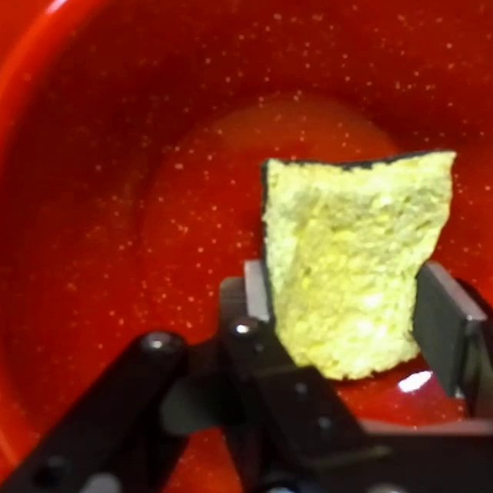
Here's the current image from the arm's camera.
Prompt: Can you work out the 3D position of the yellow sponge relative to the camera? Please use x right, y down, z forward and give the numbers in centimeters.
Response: (3.3, -0.6, 15.3)

